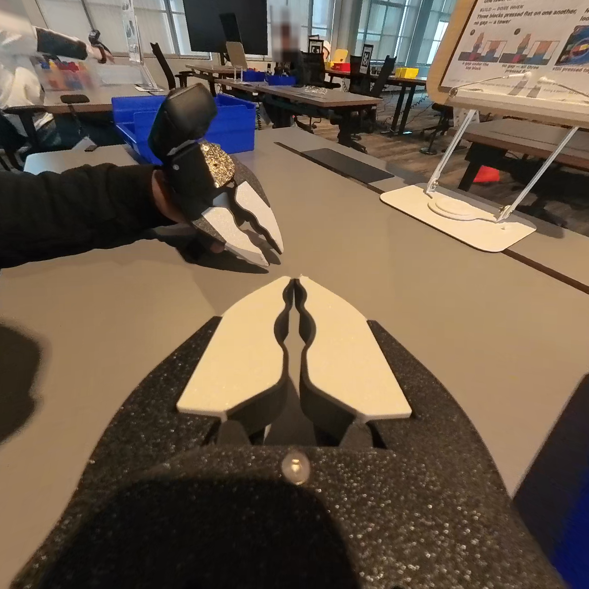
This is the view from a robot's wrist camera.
camera range to the surface at (371,180)	22 inches
depth at the blue bin at (236,121)	24 inches
viewer distance to the surface at (139,71)	71 inches
distance from camera to the table at (366,271)	13 inches
the blue bin at (236,121) to the instruction board at (516,48) dist	21 inches
distance from the table at (366,271) to the surface at (252,548)	12 inches
farther one between the surface at (102,227) and the surface at (42,352)	the surface at (102,227)
